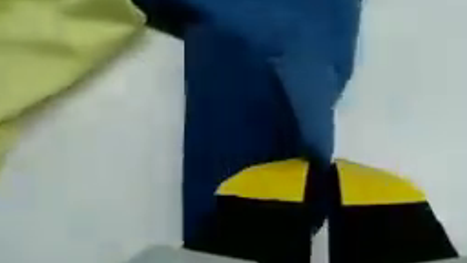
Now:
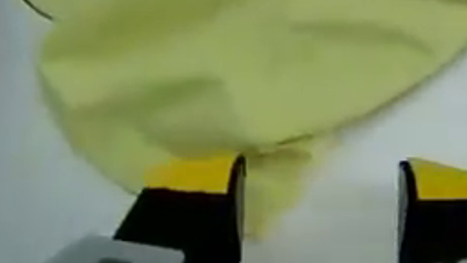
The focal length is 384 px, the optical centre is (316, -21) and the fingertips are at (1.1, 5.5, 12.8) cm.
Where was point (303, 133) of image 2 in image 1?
out of view
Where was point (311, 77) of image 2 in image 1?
[5, 81]
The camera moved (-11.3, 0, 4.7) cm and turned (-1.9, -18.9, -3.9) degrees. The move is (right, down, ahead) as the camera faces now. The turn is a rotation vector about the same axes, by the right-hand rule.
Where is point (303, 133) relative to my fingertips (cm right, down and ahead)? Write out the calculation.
In image 1: out of view, so can't triangulate
Estimated depth ≈ 14.1 cm
Right of the camera ≈ -0.5 cm
Down from the camera ≈ 6.0 cm
Offset = (right, down, depth) − fingertips = (-0.5, 6.0, 14.1) − (1.1, 5.5, 12.8) = (-1.6, 0.5, 1.3) cm
Between the fingers? maybe
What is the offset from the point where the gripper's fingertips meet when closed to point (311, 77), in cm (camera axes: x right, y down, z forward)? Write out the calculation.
In image 1: (5, 81)
Lens distortion: too large to triangulate
Estimated depth ≈ 15.7 cm
Right of the camera = (x − centre x) × depth / focal length = (311 − 316) × 15.7 / 384 = -0.2 cm
Down from the camera = (y − centre y) × depth / focal length = (77 − (-21)) × 15.7 / 384 = 4.0 cm
Offset = (right, down, depth) − fingertips = (-0.2, 4.0, 15.7) − (1.1, 5.5, 12.8) = (-1.3, -1.5, 2.9) cm
Between the fingers? no
